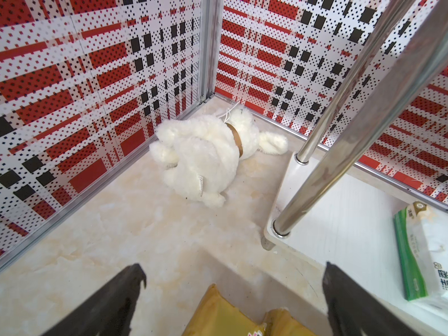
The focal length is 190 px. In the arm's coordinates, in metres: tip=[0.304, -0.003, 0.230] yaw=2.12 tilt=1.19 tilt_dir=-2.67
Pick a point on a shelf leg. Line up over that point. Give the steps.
Shelf leg: pixel (322, 176)
Spot straight below the gripper: (203, 311)
Offset right in the image: about 0.099 m
Offset up in the image: about 0.092 m
Image right, in the arm's axes = (cos(yaw), sin(yaw)) = (cos(2.12), sin(2.12)) = (-0.522, 0.853)
Image up, in the arm's axes = (-sin(yaw), cos(yaw)) = (-0.853, -0.522)
Move = offset right * image right + offset up * image up = 0.099 * (-0.522, 0.853) + 0.092 * (-0.853, -0.522) = (-0.130, 0.036) m
Goal = tip + move = (0.304, -0.003) + (-0.130, 0.036) = (0.174, 0.033) m
Distance to move = sqrt((-0.130)^2 + 0.036^2) = 0.135 m
Lined up to begin with (within 0.02 m)? 0.135 >= 0.02, so no
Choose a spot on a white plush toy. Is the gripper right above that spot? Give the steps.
White plush toy: pixel (208, 156)
Spot straight below the gripper: (203, 311)
Offset right in the image: about -0.009 m, ignoring height (the point only appears right of the landing spot because of the viewpoint)
Offset up in the image: about 0.184 m
Image right, in the arm's axes = (cos(yaw), sin(yaw)) = (cos(2.12), sin(2.12)) = (-0.522, 0.853)
Image up, in the arm's axes = (-sin(yaw), cos(yaw)) = (-0.853, -0.522)
Move = offset right * image right + offset up * image up = -0.009 * (-0.522, 0.853) + 0.184 * (-0.853, -0.522) = (-0.152, -0.104) m
Goal = tip + move = (0.304, -0.003) + (-0.152, -0.104) = (0.152, -0.107) m
Distance to move = sqrt((-0.152)^2 + (-0.104)^2) = 0.184 m
Lined up (within 0.02 m)? 0.184 >= 0.02, so no
